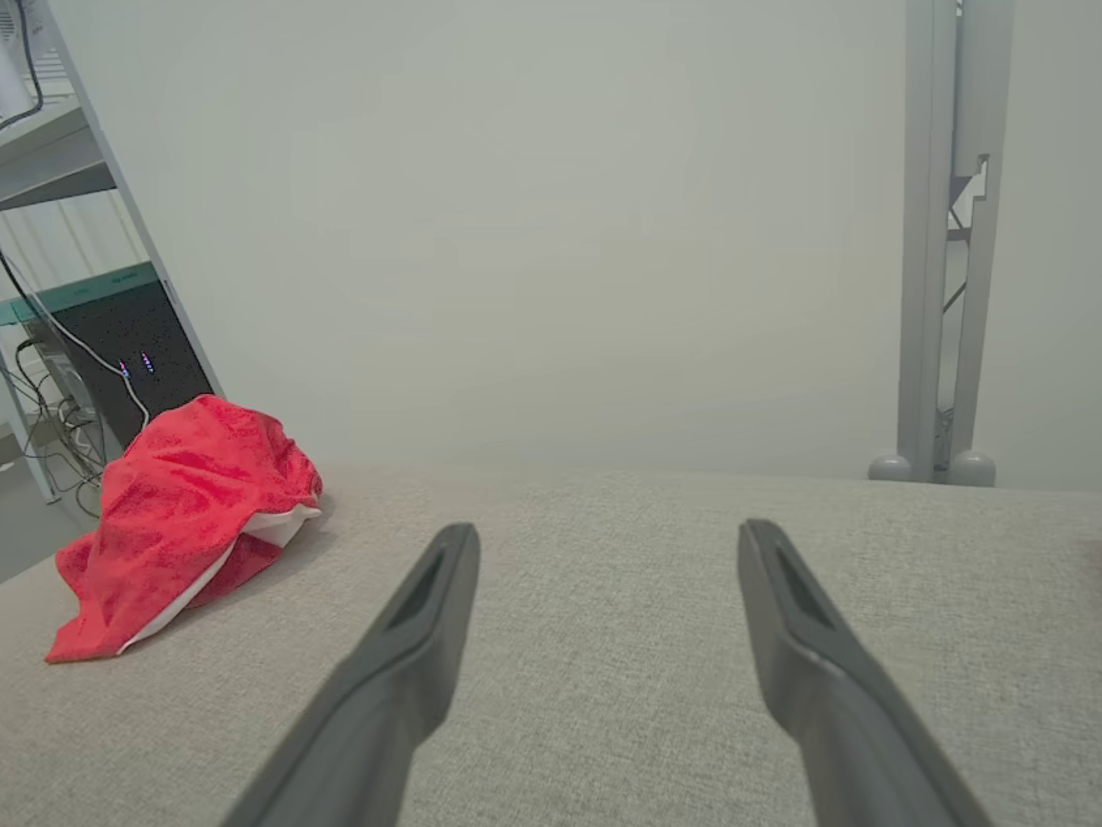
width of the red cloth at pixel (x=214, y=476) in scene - 9.2cm
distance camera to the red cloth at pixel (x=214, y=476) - 36.6cm
